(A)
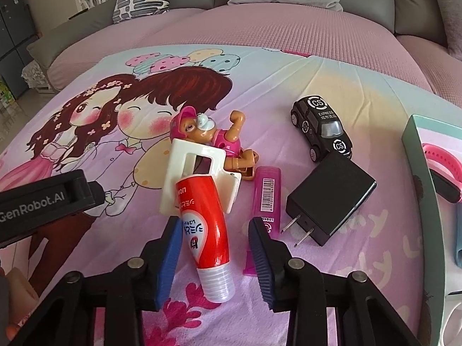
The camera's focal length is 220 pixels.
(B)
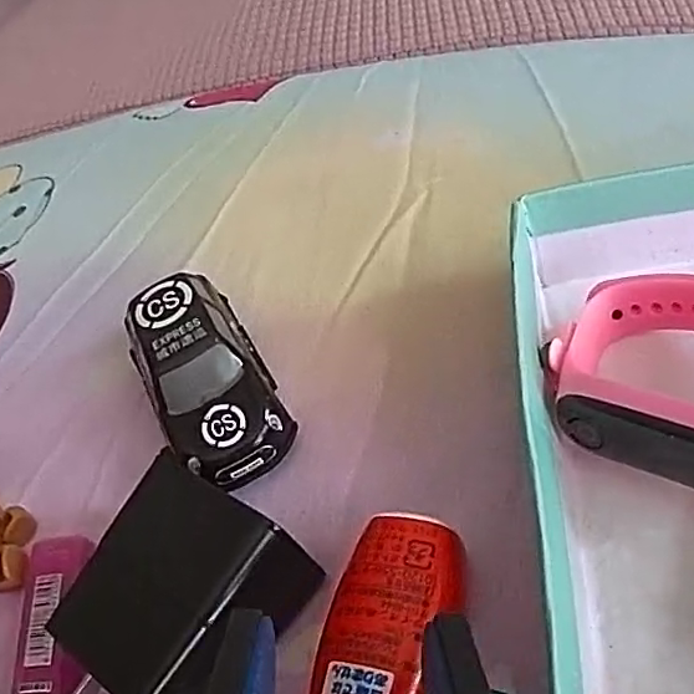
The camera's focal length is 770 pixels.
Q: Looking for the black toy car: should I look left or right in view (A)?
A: Right
